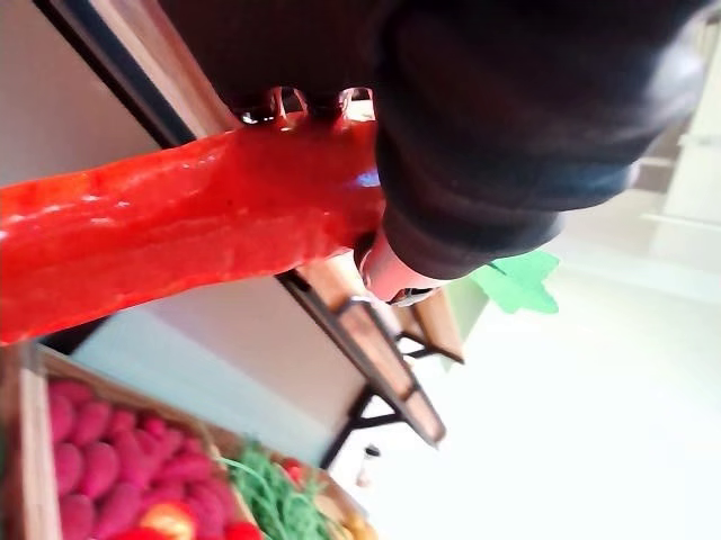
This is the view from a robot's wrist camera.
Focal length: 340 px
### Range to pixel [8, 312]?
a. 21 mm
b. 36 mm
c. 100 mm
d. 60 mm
c

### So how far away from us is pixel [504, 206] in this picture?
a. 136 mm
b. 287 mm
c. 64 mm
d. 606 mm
c

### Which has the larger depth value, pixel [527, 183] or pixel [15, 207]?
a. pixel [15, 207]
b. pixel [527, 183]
a

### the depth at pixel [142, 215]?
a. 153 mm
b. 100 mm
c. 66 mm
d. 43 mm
b

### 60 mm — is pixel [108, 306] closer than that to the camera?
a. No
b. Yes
a

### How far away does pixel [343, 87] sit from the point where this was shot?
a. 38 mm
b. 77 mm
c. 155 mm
b

